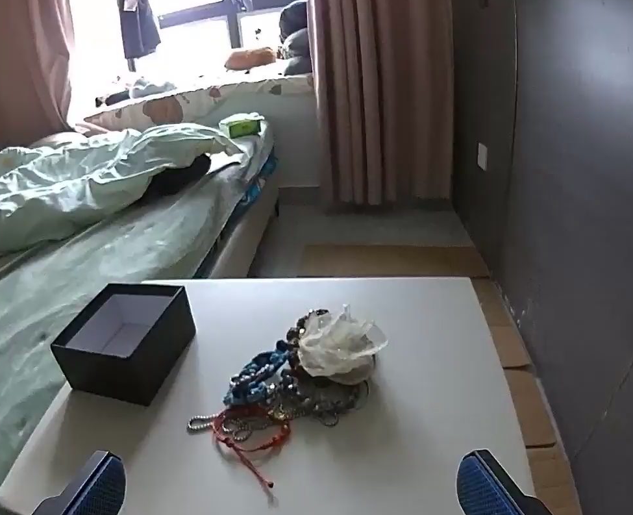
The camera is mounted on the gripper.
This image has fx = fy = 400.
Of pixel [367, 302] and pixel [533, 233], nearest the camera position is pixel [367, 302].
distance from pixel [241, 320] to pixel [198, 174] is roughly 63.4 cm
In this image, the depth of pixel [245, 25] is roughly 239.7 cm.
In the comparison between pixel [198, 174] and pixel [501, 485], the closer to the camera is pixel [501, 485].
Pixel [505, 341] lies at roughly 101.3 cm from the camera.
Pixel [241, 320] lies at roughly 44.7 cm from the camera.
